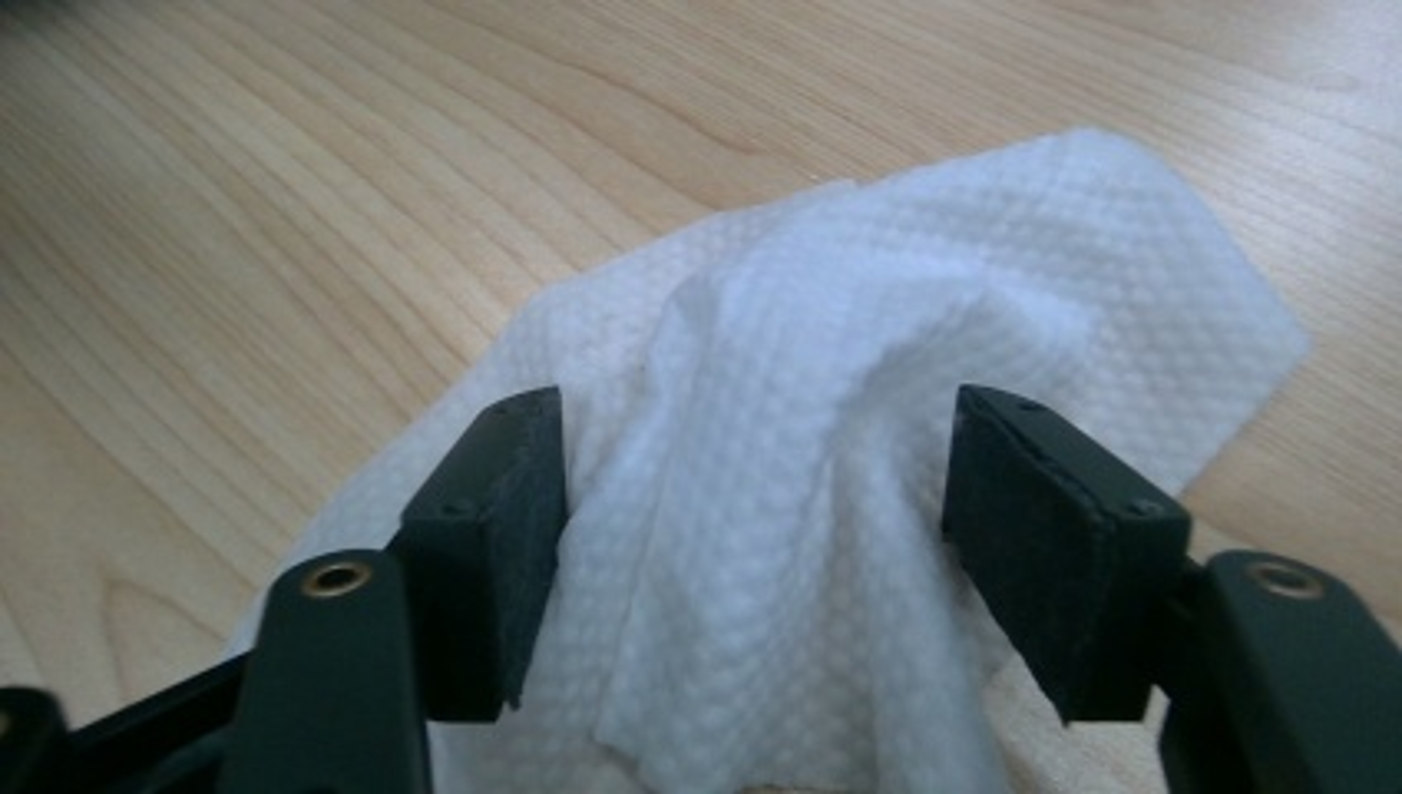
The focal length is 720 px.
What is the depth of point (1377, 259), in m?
0.129
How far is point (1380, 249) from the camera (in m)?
0.130
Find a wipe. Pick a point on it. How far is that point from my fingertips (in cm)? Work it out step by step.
Where the fingertips would meet: at (755, 438), depth ≈ 11.2 cm
Wipe: at (755, 646), depth ≈ 8.1 cm
Forward = object depth - fingertip depth = 8.1 - 11.2 = -3.1 cm
Right of the fingertips ≈ -0.2 cm
Down from the fingertips ≈ 2.2 cm
Total distance = √(forward² + right² + down²) = √((-3.1)² + (-0.2)² + 2.2²) = 3.8 cm
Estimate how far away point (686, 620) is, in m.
0.081
